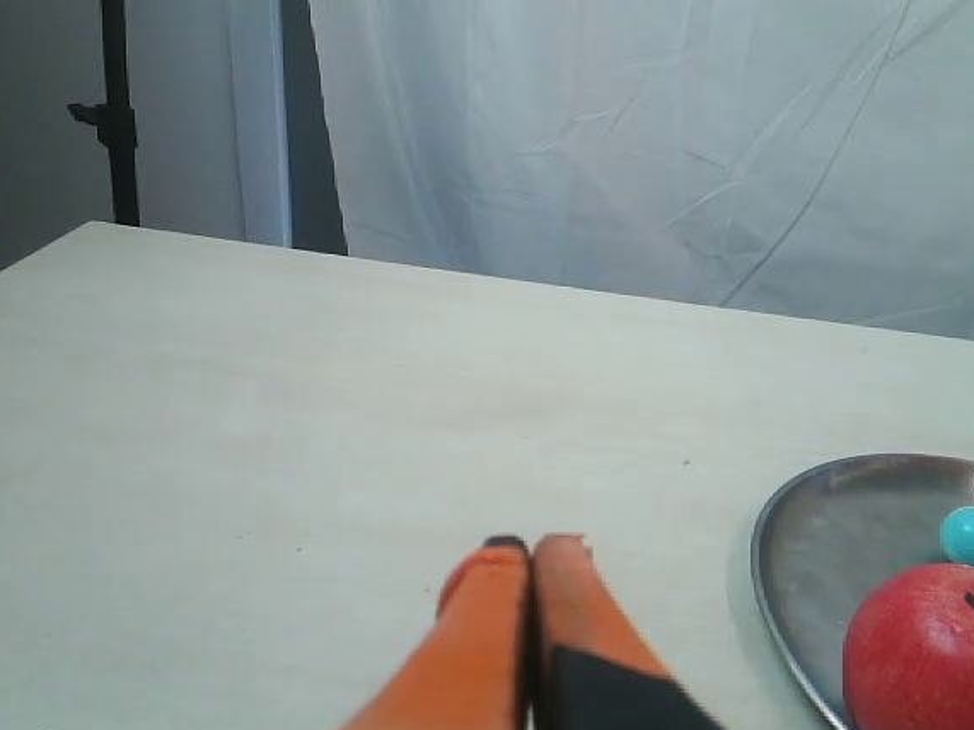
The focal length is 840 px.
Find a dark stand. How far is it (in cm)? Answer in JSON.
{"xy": [118, 120], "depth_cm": 74.2}
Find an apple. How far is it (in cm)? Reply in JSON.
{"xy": [959, 684], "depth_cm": 28.0}
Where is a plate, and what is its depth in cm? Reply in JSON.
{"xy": [819, 546], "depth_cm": 42.4}
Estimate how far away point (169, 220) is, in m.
1.056
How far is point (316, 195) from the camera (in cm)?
102.6
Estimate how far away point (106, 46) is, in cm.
71.0
